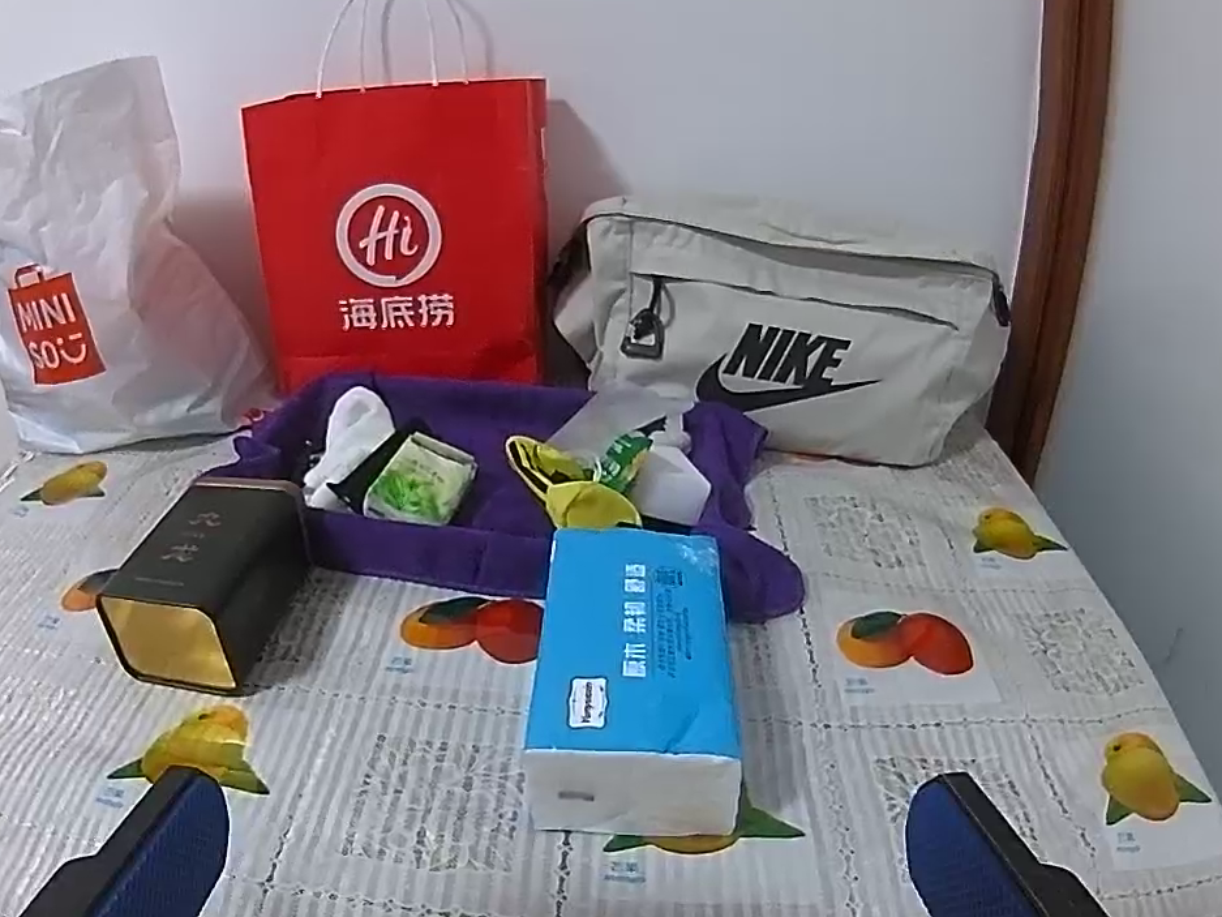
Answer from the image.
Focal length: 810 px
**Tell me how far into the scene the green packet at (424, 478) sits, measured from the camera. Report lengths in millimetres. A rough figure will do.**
516 mm

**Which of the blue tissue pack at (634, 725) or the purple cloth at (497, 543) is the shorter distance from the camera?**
the blue tissue pack

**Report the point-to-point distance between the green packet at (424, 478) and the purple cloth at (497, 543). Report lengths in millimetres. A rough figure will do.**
91 mm

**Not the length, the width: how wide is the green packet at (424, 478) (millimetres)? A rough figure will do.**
55 mm

